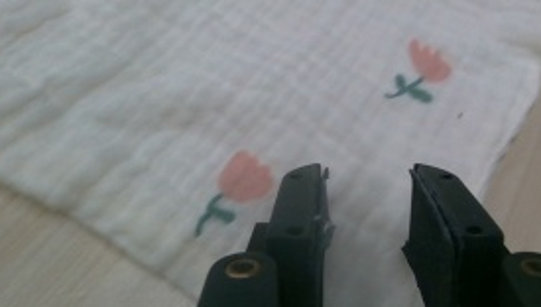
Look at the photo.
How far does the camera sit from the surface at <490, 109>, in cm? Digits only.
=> 14.1
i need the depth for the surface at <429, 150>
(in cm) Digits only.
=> 13.1
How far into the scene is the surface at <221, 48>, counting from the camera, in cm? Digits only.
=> 14.3
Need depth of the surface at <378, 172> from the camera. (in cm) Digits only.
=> 12.5
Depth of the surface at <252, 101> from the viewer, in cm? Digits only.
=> 13.3
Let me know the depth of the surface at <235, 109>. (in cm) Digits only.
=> 13.1
